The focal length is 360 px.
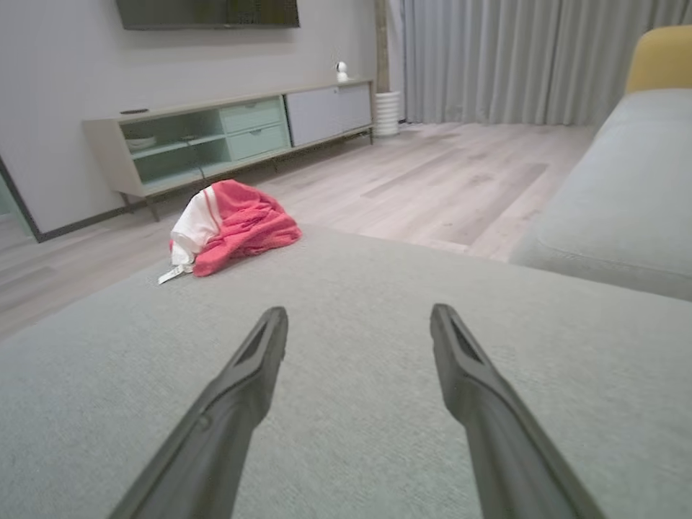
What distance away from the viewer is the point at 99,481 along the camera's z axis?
224mm

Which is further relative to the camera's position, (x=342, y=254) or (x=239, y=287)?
(x=342, y=254)

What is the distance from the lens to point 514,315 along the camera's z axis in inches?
11.93

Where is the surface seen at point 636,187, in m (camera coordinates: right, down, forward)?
(0.504, -0.126, 0.604)

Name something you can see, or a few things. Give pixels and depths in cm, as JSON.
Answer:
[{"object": "TV cabinet", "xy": [230, 138], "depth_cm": 210.6}, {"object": "garment", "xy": [230, 226], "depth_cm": 49.6}]

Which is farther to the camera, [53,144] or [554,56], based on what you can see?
[554,56]

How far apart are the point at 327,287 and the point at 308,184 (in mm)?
1902

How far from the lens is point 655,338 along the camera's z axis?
0.260 metres

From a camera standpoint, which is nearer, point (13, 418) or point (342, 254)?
point (13, 418)

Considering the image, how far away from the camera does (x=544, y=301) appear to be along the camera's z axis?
1.048 feet

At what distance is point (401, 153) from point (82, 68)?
1.947 metres

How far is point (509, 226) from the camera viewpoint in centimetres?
137.2

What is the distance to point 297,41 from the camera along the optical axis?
273.9 centimetres

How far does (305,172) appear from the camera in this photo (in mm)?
2483

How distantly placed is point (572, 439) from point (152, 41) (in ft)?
8.268

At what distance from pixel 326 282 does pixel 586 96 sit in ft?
11.709

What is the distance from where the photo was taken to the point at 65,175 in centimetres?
183.1

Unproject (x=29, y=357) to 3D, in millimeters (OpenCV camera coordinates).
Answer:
(-333, 102, 363)
